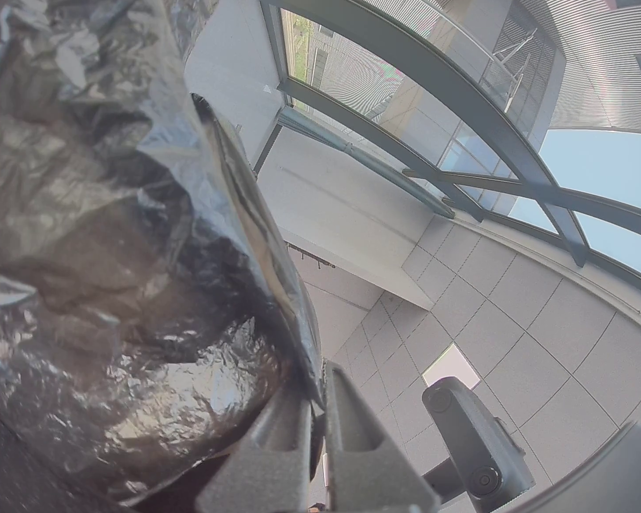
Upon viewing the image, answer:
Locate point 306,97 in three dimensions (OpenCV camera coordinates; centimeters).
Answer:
(-10.8, -135.1, 168.6)

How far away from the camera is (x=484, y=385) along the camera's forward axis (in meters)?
1.924

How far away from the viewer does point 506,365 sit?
1.809m

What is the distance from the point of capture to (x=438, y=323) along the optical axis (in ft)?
9.776

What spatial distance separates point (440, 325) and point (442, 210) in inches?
76.09

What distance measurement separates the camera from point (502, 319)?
6.926 feet

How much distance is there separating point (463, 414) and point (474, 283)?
323.1 centimetres

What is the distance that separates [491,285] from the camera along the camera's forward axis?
7.964ft

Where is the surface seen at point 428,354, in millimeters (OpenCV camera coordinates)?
(1504, 1368, 2882)

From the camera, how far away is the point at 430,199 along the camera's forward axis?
11.595 feet

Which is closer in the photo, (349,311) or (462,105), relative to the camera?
(462,105)

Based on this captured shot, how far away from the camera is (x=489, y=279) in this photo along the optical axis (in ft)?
8.180

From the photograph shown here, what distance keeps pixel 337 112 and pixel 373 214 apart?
221.3 cm

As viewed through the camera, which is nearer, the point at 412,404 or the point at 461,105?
the point at 461,105

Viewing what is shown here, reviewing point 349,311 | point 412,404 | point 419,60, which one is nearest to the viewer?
point 419,60

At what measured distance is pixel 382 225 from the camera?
3881mm

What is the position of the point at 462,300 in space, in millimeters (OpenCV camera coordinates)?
(1907, 607, 2770)

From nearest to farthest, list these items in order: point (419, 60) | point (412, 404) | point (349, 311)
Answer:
point (419, 60)
point (412, 404)
point (349, 311)

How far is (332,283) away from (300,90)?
10.911ft

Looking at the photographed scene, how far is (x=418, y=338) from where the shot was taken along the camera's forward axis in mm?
3200

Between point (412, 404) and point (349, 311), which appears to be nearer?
point (412, 404)

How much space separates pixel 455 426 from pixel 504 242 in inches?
127.01

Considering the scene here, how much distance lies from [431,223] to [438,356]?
2.415 meters
